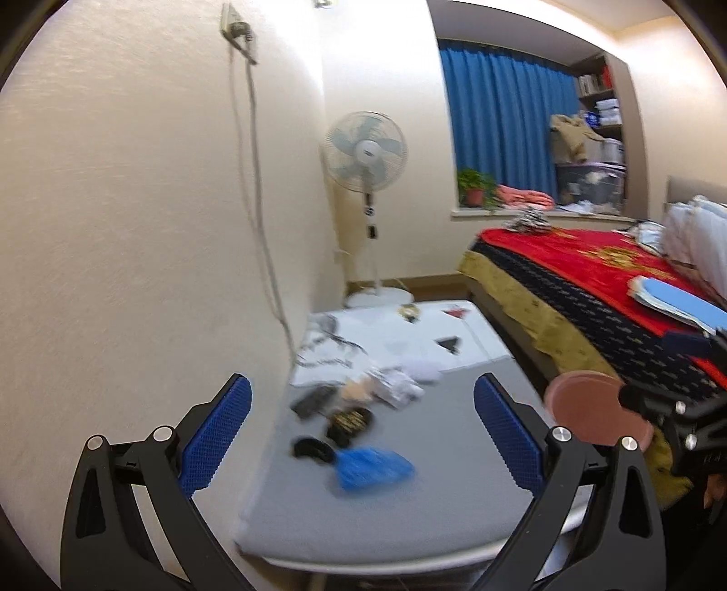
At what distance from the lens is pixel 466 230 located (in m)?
1.756

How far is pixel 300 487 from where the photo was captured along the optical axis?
31.6 cm

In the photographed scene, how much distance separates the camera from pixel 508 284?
0.965 m

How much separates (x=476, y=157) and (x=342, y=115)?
1.293 metres

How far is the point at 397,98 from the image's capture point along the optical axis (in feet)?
4.746

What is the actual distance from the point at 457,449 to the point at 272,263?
47.3 centimetres

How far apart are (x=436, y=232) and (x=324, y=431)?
62.05 inches

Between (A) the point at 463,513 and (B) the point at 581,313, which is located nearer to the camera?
(A) the point at 463,513

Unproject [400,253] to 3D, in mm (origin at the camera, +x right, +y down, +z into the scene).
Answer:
(237, -280, 1806)

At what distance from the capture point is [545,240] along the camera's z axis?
0.949m

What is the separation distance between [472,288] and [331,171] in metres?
0.940

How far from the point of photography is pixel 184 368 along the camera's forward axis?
239 millimetres

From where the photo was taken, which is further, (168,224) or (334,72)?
(334,72)

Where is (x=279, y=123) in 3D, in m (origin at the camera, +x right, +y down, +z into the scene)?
(-0.217, -0.440, 0.591)

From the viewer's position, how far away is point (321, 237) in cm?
114.2

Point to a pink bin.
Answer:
(595, 411)

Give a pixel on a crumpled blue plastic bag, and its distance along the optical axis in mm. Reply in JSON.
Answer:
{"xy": [373, 466], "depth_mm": 327}

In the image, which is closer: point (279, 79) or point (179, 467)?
point (179, 467)

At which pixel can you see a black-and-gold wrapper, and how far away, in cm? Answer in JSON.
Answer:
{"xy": [347, 420], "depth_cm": 40.0}

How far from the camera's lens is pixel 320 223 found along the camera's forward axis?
1122mm
